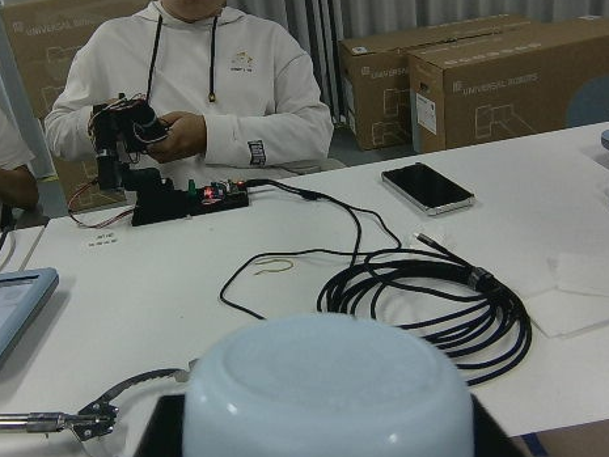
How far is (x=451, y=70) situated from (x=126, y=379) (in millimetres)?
2114

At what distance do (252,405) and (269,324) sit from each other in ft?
0.10

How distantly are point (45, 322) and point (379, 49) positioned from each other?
7.872ft

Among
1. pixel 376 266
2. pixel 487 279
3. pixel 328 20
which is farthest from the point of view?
pixel 328 20

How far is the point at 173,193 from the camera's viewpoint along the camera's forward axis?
101.7 centimetres

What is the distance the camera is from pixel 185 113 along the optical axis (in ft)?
4.00

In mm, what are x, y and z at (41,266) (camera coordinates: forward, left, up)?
(915, 402, -58)

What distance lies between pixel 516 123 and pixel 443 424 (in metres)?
2.71

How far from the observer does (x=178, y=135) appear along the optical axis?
45.98 inches

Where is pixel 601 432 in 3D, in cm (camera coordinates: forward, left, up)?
(44.9, -21.0, -14.5)

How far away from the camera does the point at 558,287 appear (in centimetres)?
72.0

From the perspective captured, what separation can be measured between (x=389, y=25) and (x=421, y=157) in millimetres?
2344

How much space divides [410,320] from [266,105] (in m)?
0.77

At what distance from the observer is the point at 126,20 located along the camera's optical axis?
1.34 metres

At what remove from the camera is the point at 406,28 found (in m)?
3.23

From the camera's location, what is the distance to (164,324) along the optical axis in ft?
2.46

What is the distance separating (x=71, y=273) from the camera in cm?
88.7

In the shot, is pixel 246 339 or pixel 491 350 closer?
pixel 246 339

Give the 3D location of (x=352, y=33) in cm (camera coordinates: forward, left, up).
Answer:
(318.7, -25.5, 102.8)

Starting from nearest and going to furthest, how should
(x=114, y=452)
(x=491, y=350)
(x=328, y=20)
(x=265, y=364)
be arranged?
(x=265, y=364), (x=114, y=452), (x=491, y=350), (x=328, y=20)

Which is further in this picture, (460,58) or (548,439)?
(460,58)

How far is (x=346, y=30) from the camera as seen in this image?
3.18 m

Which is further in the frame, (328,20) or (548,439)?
(328,20)
